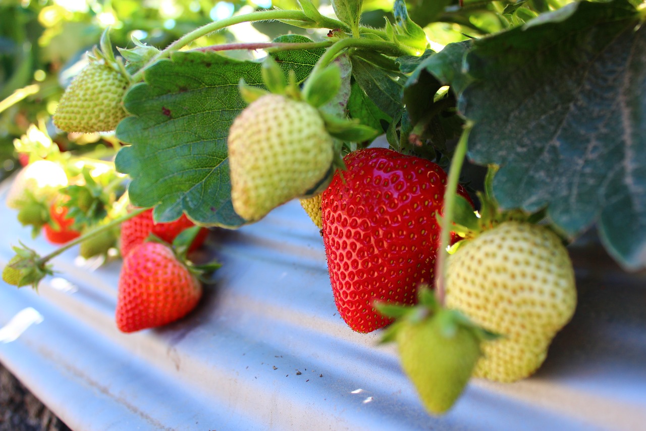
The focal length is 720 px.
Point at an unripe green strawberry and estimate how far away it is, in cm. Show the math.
Position in the image: (513, 295)
Edge pixels: (512, 221), (516, 379)
Size in the image = sqrt((516 - 512)^2 + (379 - 221)^2) = 158 px
Real size: about 3.4 cm
Distance from the camera = focal length * real size / size in the image = 720 * 3.4 / 158 = 15.5 cm
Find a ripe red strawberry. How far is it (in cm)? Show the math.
Position in the image: (380, 232)
Edge pixels: (361, 331), (396, 152)
Size in the image = sqrt((396 - 361)^2 + (331 - 152)^2) = 182 px
Real size: about 4.9 cm
Distance from the camera = focal length * real size / size in the image = 720 * 4.9 / 182 = 19.4 cm
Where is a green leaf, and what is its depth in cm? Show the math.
Position in the image: (191, 131)
Edge pixels: (145, 206), (280, 37)
Size in the image = sqrt((280 - 145)^2 + (206 - 37)^2) = 216 px
Real size: about 6.1 cm
Distance from the camera = focal length * real size / size in the image = 720 * 6.1 / 216 = 20.3 cm
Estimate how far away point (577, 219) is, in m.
0.15
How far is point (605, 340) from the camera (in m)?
0.17
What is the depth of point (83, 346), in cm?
29.7
